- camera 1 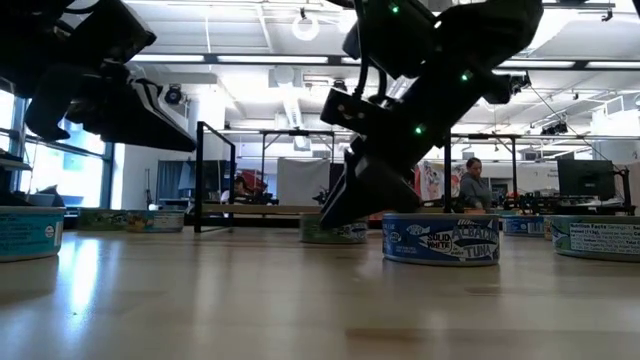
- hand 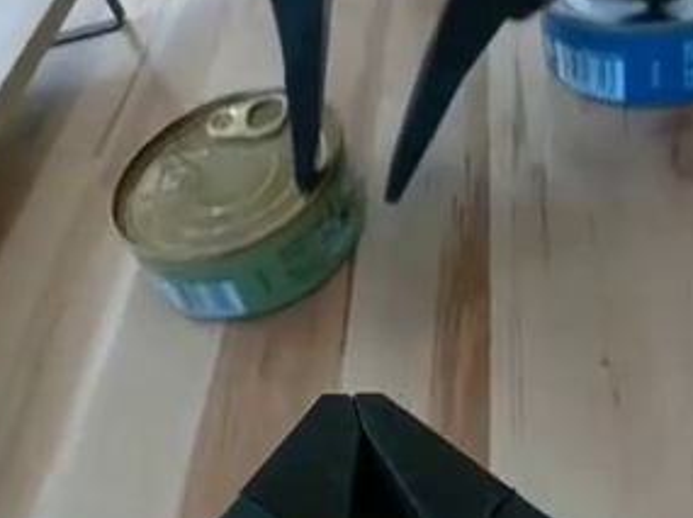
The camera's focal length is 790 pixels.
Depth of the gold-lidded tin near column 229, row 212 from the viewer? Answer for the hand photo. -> From the lens, the gold-lidded tin near column 229, row 212 is about 25.5 centimetres away.
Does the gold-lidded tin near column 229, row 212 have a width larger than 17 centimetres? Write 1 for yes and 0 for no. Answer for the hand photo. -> 0
